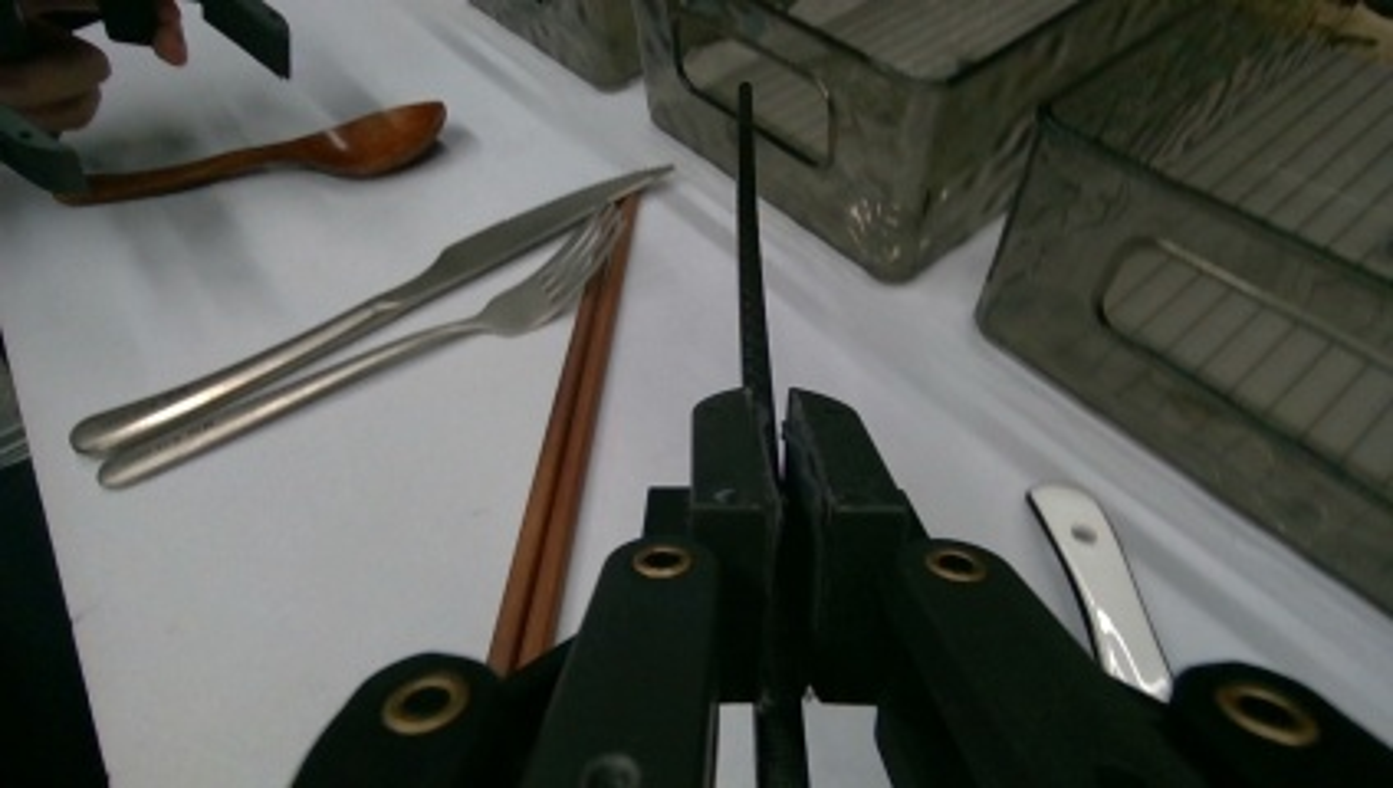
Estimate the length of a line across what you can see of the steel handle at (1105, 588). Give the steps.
Physical size: about 1.4 cm
Edges: (1082, 599), (1131, 578)
Size in the image = sqrt((1131 - 1082)^2 + (599 - 578)^2) = 53 px
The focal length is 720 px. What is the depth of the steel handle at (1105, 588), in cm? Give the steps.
Depth = focal length * physical size / size in the image = 720 * 1.4 / 53 = 19.0 cm
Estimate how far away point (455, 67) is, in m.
0.370
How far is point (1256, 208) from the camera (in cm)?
25.2
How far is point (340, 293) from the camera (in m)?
0.275
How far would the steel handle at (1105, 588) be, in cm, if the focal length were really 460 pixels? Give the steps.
Depth = focal length * physical size / size in the image = 460 * 1.4 / 53 = 12.2 cm
